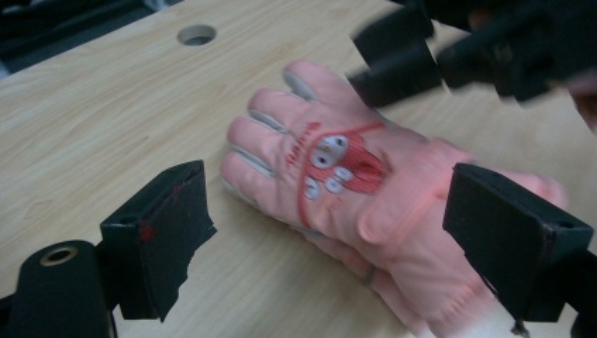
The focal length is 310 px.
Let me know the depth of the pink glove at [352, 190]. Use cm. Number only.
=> 17.1
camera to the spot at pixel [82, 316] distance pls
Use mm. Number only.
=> 48
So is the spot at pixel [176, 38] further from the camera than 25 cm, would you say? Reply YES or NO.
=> YES
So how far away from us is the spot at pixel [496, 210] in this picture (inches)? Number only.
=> 2.9
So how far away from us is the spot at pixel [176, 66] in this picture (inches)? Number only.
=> 13.9
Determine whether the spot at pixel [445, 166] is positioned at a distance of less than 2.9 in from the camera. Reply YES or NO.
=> NO
